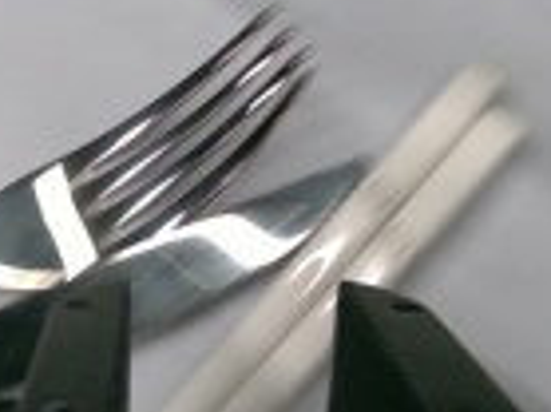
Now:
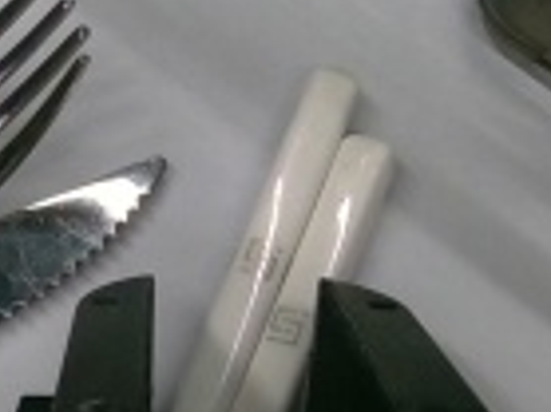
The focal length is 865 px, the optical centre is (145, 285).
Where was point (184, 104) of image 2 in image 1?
[379, 115]
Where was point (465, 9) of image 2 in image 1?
out of view
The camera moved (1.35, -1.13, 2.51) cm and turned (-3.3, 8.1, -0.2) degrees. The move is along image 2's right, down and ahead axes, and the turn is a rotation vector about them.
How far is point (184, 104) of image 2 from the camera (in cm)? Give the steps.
Same point in image 1: (379, 115)
Lens distortion: small
Without the rotation = (379, 115) rotated by (3.3, -8.1, 0.2) degrees = (255, 69)
Shift in x = 255 - 184 = 71 px
Pixels from centre = 255 - 145 = 110 px
Depth = (focal length * move right - pixels from centre * move ahead) / shift = (865 * 1.35 - 110 * 2.51) / 71 = (1167.75 - 276.1) / 71 = 891.65 / 71 = 12.6 cm
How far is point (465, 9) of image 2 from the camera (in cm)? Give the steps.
Same point in image 1: out of view, so can't triangulate
Estimated depth: about 13.2 cm
